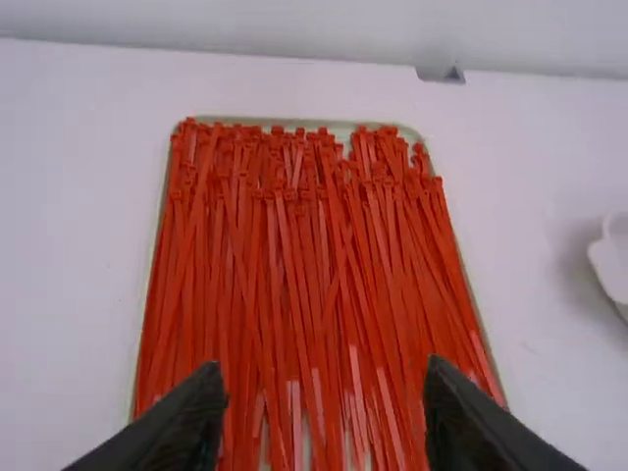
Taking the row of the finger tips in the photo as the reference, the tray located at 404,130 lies above it.
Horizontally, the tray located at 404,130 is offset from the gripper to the right.
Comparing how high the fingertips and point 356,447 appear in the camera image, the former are higher.
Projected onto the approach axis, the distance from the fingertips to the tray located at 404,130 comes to 0.362 m.
